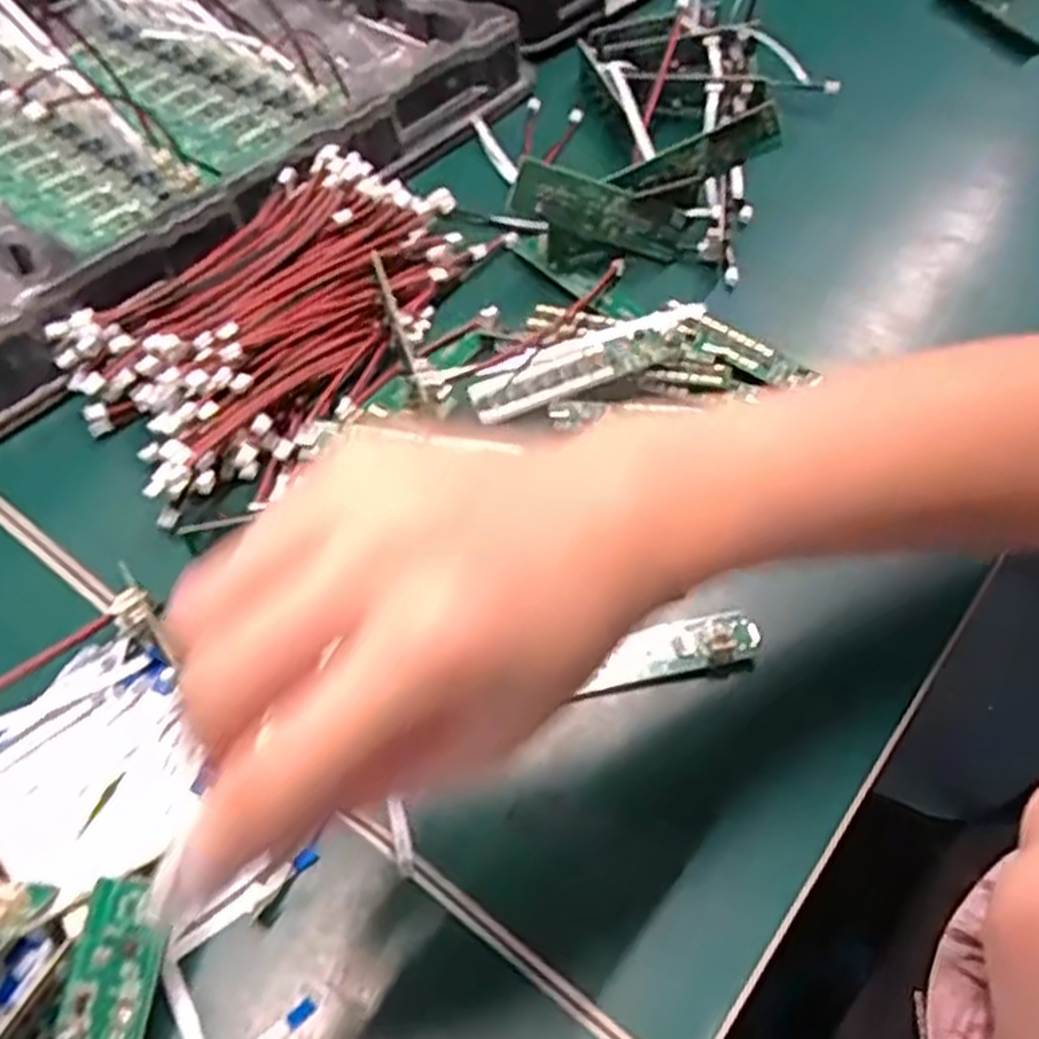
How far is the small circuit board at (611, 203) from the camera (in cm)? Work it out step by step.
Edge pixels: (515, 179), (691, 241)
Physical span ≈ 8.2 cm
Span in pixels = √((691 - 515)² + (241 - 179)²) = 187 px
Focal length ≈ 930 px
Depth = focal length · physical span / span in pixels = 930 · 8.2 / 187 = 40.8 cm
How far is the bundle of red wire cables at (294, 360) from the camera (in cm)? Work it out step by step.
Edge pixels: (91, 434), (454, 196)
Physical span ≈ 18.0 cm
Span in pixels = √((454 - 91)² + (434 - 196)²) = 434 px
Depth = focal length · physical span / span in pixels = 930 · 18.0 / 434 = 38.6 cm
